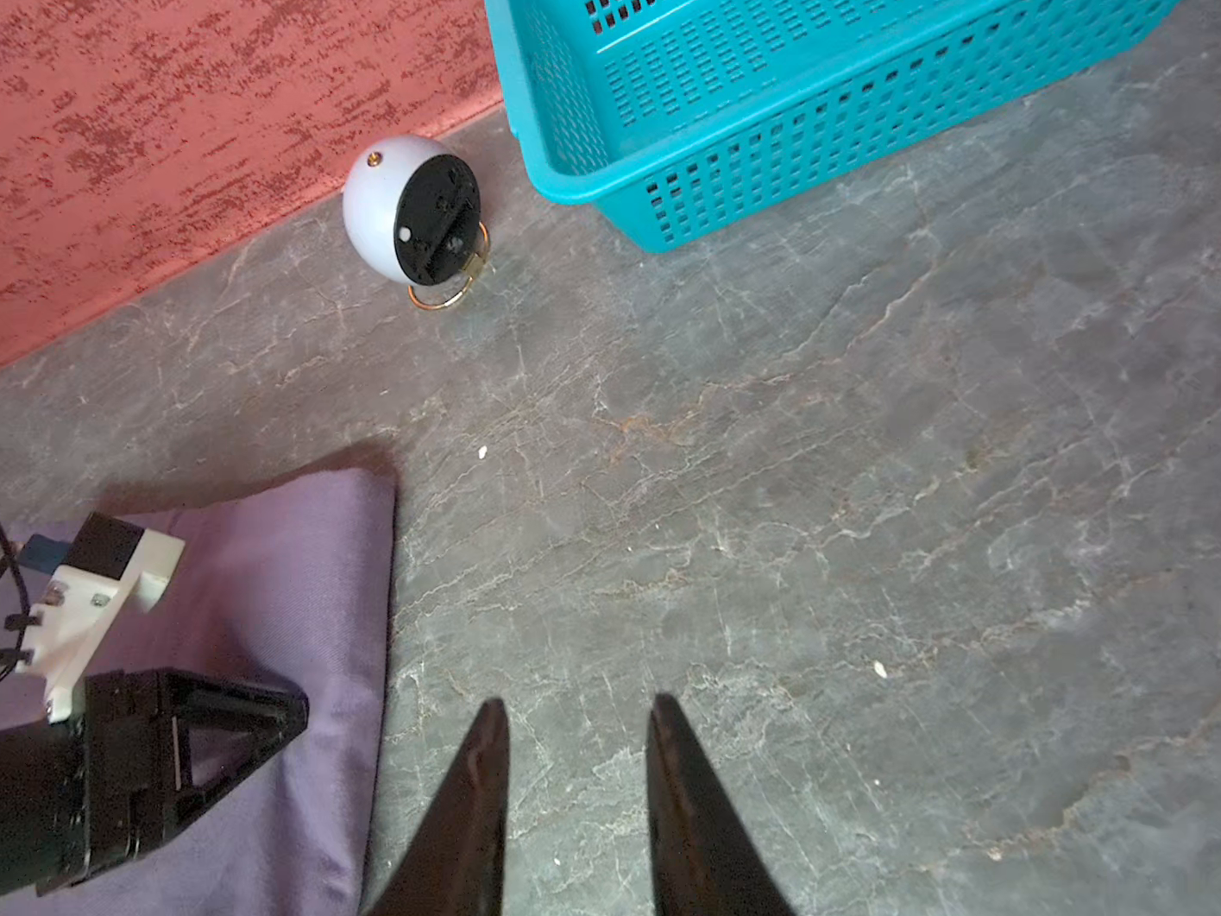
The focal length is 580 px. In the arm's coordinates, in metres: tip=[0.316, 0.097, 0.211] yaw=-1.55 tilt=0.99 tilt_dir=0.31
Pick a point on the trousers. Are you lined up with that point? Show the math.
Trousers: at (298, 582)
Where the gripper would land, going straight down: (749, 726)
Error right in the image ≈ -0.255 m
Error up in the image ≈ 0.070 m
Image right, in the arm's axes = (cos(yaw), sin(yaw)) = (cos(-1.55), sin(-1.55)) = (0.021, -1.000)
Image up, in the arm's axes = (-sin(yaw), cos(yaw)) = (1.000, 0.021)
Move = error right × image right + error up × image up = -0.255 × (0.021, -1.000) + 0.070 × (1.000, 0.021) = (0.065, 0.256) m
Goal = tip + move = (0.316, 0.097) + (0.065, 0.256) = (0.381, 0.353) m
Distance to move = √(0.065² + 0.256²) = 0.264 m
Lined up (within 0.02 m)? 0.264 ≥ 0.02, so no
